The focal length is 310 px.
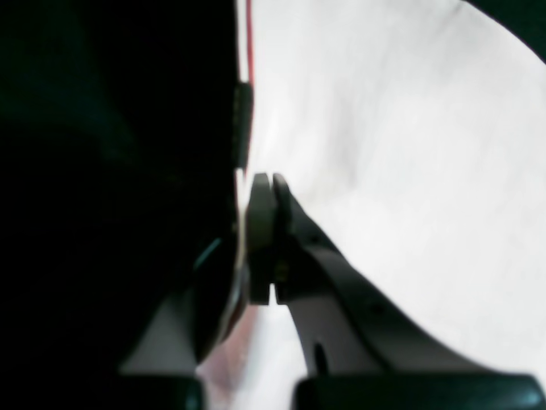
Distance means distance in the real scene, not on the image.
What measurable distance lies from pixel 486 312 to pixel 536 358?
0.041 metres

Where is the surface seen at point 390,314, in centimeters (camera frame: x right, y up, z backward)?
(2.4, -2.2, -6.4)

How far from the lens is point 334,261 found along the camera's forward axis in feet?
0.256

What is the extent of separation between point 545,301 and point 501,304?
0.96 inches

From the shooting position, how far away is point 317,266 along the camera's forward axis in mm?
77

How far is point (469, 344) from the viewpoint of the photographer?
150 millimetres

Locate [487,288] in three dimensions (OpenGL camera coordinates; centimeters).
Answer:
(9.9, -3.9, -14.8)

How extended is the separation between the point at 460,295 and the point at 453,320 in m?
0.012

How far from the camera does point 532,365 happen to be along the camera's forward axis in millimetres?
158

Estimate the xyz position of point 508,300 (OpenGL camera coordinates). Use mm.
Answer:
(111, -45, -151)

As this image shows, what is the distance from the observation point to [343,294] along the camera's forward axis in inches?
2.65

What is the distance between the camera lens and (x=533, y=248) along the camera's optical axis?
150 millimetres

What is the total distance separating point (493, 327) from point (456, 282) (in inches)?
1.26

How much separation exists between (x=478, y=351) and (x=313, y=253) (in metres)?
0.126

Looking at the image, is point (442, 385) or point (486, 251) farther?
point (486, 251)

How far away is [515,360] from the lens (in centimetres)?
15.6

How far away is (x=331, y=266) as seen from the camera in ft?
0.249

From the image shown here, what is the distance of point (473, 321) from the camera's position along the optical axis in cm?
14.9
